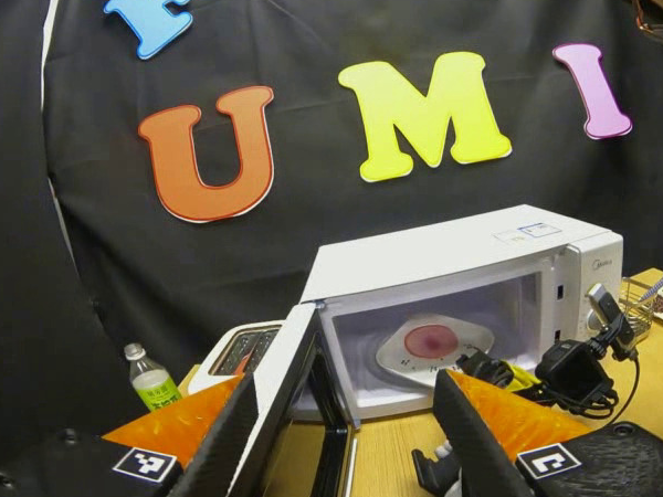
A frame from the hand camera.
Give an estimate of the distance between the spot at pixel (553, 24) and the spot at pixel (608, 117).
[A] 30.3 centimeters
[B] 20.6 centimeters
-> [A] 30.3 centimeters
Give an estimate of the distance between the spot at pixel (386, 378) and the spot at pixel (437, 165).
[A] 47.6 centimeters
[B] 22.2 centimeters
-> [A] 47.6 centimeters
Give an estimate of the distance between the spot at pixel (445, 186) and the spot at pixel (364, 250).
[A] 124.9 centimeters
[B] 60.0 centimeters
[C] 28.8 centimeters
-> [C] 28.8 centimeters
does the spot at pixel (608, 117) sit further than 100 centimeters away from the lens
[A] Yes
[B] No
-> [B] No
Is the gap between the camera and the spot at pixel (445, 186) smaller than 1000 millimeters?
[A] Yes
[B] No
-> [A] Yes
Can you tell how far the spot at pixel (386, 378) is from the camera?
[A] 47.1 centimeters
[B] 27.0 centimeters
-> [A] 47.1 centimeters
